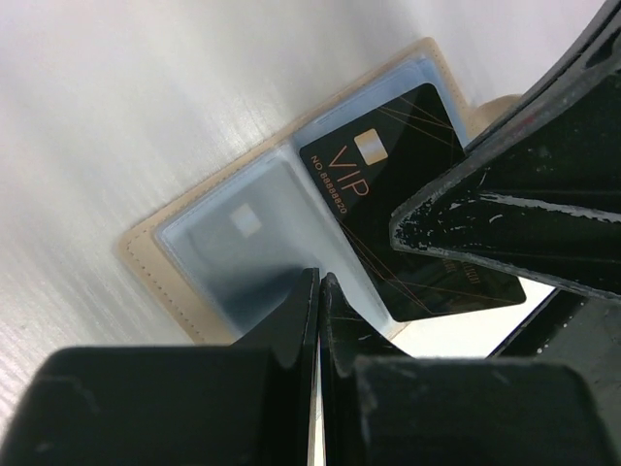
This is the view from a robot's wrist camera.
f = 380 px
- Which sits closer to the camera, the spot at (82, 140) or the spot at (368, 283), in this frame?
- The spot at (82, 140)
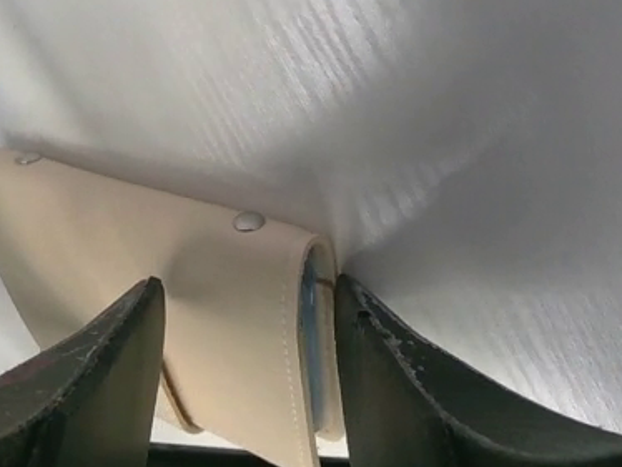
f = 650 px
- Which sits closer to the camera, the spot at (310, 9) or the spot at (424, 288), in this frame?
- The spot at (310, 9)
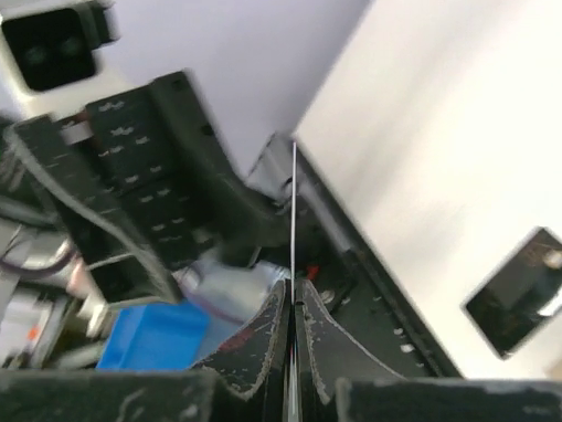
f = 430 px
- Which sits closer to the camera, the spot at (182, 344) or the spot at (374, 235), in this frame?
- The spot at (374, 235)
